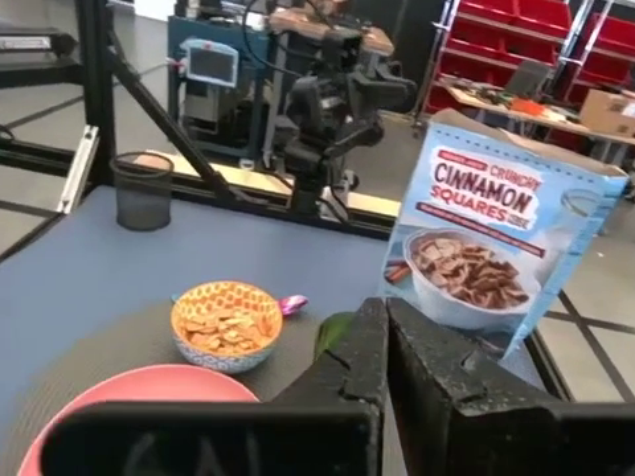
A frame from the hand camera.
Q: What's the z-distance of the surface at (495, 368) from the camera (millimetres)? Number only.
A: 66
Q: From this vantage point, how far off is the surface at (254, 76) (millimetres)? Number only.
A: 2847
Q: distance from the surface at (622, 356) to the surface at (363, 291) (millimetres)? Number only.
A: 2007
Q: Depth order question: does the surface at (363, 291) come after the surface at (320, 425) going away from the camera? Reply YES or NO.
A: YES
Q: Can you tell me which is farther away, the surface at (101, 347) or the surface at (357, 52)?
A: surface at (357, 52)
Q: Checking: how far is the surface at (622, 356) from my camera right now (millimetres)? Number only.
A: 1983
